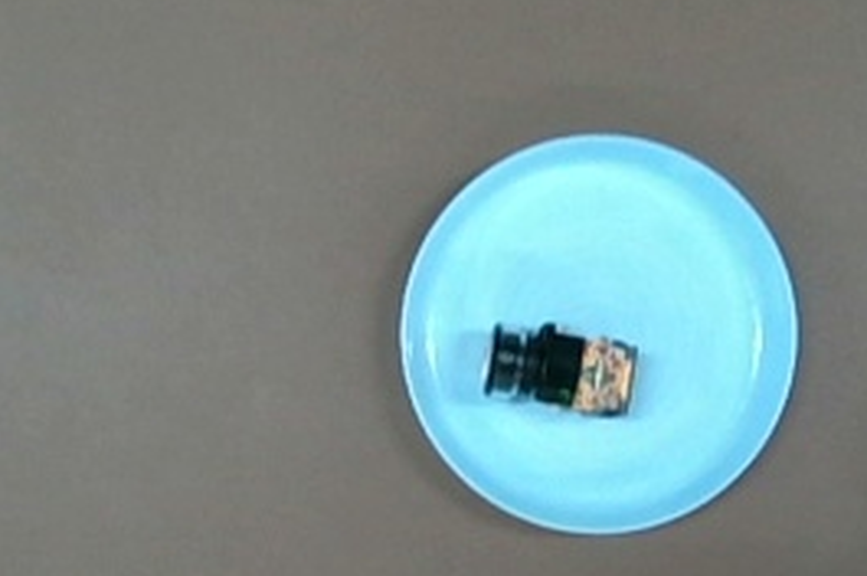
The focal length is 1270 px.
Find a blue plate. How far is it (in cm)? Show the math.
Pixel: (606, 237)
Edge pixels: (600, 135), (600, 531)
Size in the image = 531 - 135 = 396 px
Real size ≈ 18.5 cm
Distance from the camera = focal length * real size / size in the image = 1270 * 18.5 / 396 = 59.3 cm
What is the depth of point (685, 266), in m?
0.605
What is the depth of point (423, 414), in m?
0.588
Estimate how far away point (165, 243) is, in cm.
59.8
